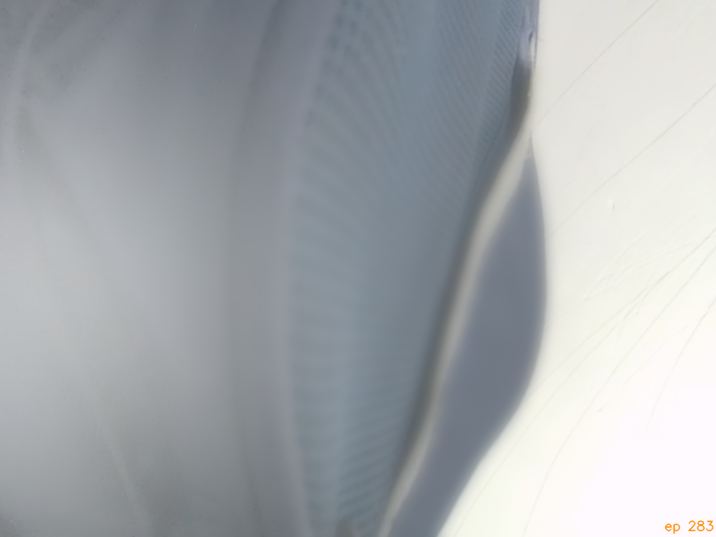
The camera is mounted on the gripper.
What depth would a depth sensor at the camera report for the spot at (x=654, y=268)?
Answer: Close to 72.6 cm.
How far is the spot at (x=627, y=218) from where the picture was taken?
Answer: 73.3 cm from the camera.
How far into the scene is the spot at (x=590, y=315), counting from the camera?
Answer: About 74.5 cm.
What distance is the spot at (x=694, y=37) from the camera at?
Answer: It's 71.2 cm away.
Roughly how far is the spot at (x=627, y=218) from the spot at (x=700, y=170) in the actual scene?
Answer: Best guess: 8.1 cm.
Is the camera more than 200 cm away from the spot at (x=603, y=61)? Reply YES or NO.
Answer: NO
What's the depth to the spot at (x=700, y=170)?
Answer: Roughly 71.3 cm from the viewpoint.
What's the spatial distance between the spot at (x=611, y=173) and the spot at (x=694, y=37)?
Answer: Close to 15.0 cm.
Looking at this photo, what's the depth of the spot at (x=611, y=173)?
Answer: The camera is 73.7 cm from the spot at (x=611, y=173).
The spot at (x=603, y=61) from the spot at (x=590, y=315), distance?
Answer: 25.2 cm
